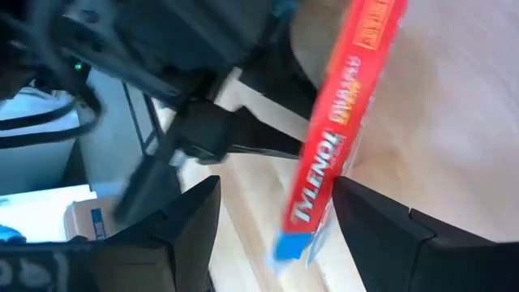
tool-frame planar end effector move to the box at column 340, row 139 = 2.2 centimeters right; 2.2 centimeters up
